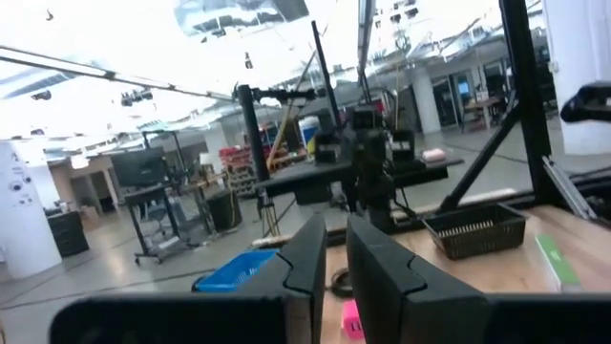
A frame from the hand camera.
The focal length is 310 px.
The gripper is lined up with the box at (563, 280) once it moves 24 cm right and 14 cm down.
Measured at the fingertips, my distance to the pink cube at (350, 321) is 38 cm.
Projected onto the approach axis, the distance from the fingertips to the box at (563, 280) comes to 15 cm.
